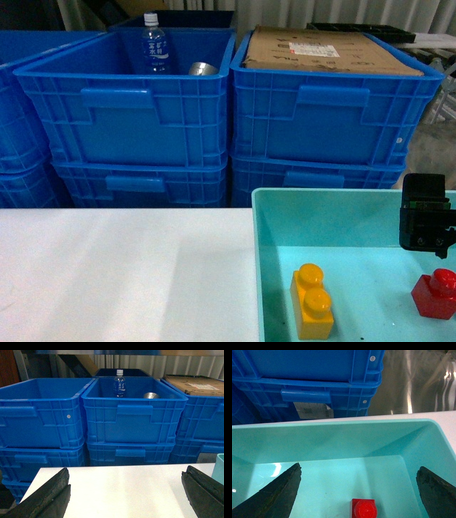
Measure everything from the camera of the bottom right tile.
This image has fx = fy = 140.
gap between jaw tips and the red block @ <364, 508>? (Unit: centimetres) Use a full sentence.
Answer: Right now, the red block @ <364, 508> is 8.3 centimeters from the gripper tips.
